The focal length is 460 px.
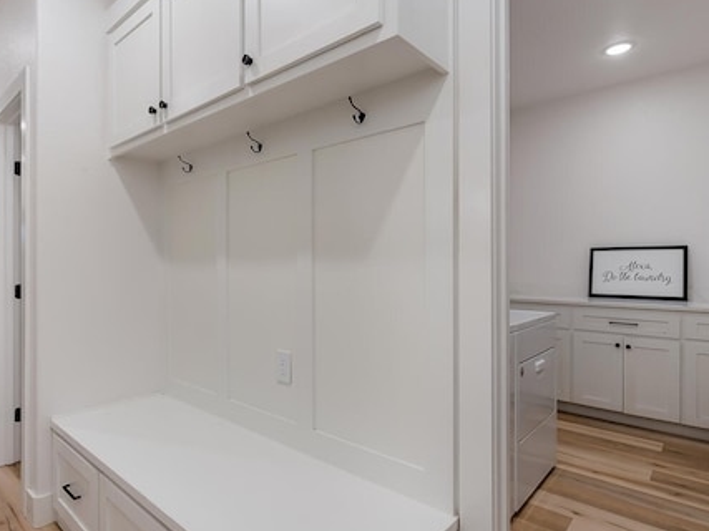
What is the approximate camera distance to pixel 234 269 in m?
1.97

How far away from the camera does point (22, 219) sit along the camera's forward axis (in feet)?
7.21

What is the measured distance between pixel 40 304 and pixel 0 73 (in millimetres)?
1553

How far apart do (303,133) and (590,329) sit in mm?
3125

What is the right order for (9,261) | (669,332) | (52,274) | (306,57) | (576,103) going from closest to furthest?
(306,57), (52,274), (9,261), (669,332), (576,103)

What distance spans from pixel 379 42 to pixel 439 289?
2.23 ft

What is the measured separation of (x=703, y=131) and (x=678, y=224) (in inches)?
27.1

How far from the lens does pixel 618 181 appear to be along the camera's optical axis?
4.04m

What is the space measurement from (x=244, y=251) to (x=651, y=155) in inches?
137

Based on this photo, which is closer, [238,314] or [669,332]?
[238,314]

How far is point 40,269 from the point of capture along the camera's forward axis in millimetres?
1919

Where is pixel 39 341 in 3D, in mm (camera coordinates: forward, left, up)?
(1921, 1441, -346)

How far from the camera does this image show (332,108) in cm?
157

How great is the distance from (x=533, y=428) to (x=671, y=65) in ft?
9.66

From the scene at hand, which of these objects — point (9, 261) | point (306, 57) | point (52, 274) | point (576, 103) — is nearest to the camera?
point (306, 57)

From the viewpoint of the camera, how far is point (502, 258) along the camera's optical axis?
130 cm

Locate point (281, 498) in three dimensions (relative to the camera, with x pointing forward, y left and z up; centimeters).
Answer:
(140, 23, -71)

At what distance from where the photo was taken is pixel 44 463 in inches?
77.3

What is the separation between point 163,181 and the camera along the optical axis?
93.1 inches

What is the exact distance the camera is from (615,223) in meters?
4.07

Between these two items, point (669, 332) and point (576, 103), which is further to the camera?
point (576, 103)

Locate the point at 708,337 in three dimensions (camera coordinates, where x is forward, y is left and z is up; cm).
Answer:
(344, -235, -48)

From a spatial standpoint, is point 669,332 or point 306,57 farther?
point 669,332
